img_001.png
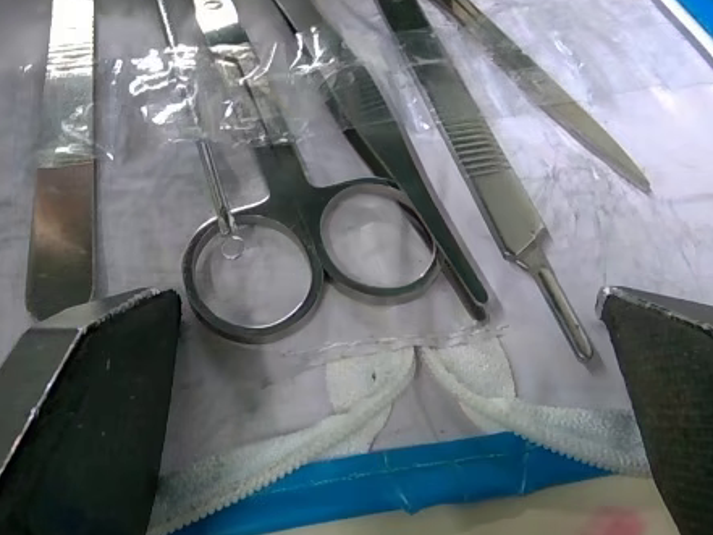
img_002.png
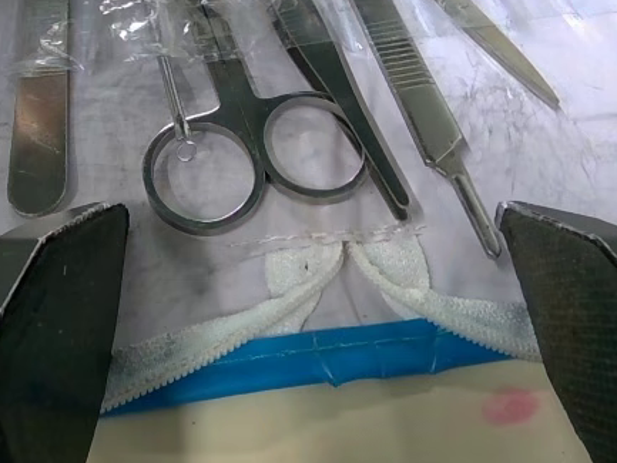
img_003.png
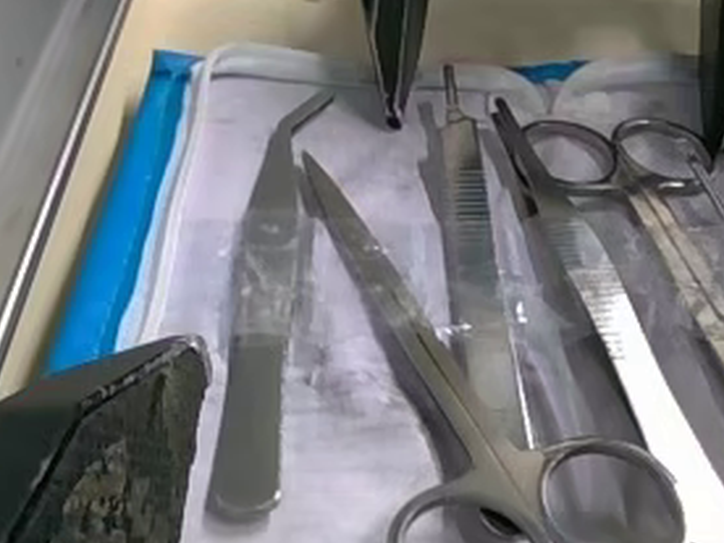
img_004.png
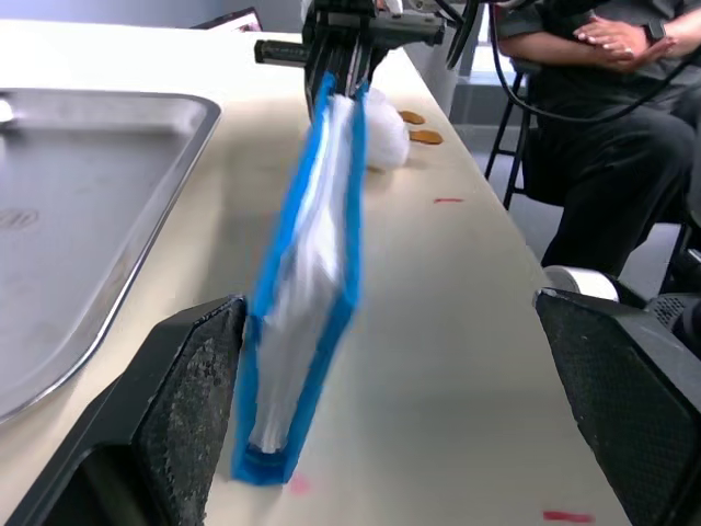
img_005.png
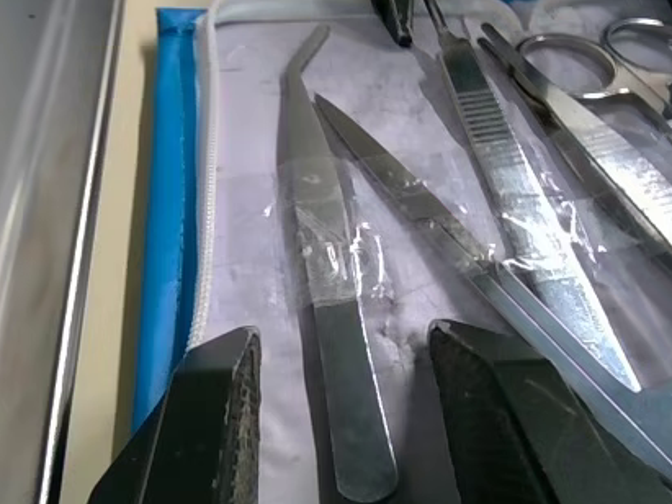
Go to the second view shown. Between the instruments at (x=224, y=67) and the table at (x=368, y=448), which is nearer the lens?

The table

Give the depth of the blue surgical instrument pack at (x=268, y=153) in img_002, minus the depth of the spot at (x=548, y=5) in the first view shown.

-1.9 inches

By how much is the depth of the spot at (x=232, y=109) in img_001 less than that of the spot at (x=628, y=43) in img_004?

32.1 inches

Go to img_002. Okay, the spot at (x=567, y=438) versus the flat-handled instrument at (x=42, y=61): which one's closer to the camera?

The spot at (x=567, y=438)

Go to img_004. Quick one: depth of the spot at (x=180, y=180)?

10.3 inches

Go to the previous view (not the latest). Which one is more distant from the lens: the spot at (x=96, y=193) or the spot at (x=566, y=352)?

The spot at (x=96, y=193)

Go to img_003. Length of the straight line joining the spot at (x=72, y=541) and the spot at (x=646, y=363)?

4.8 inches

